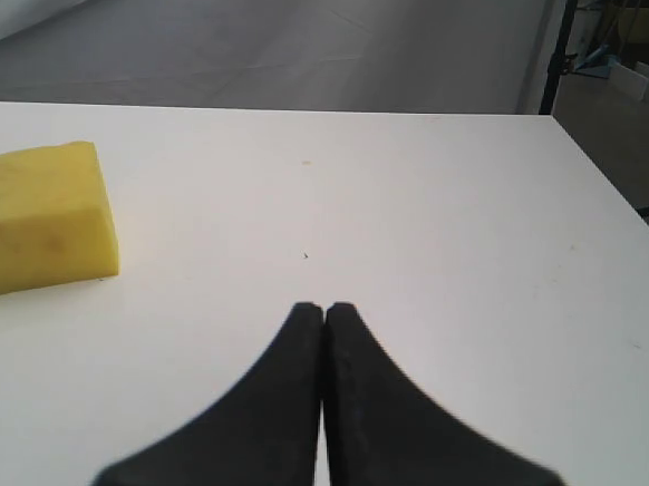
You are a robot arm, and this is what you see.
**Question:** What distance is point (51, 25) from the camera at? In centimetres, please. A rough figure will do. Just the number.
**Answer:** 103

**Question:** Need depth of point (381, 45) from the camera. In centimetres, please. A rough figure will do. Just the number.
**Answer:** 109

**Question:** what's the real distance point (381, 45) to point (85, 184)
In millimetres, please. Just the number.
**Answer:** 832

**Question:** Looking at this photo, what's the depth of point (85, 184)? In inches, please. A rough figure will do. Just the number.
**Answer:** 16

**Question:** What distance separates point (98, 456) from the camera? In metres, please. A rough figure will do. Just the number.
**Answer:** 0.29

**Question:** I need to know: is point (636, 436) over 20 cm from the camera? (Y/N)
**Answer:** Y

